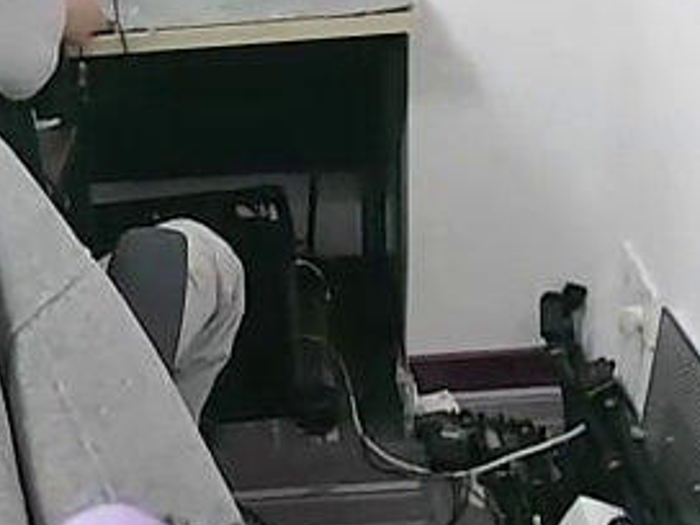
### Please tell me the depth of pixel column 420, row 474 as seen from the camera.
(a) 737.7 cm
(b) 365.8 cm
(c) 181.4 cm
c

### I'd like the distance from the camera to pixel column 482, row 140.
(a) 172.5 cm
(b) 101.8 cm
a

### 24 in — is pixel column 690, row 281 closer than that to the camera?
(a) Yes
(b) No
b

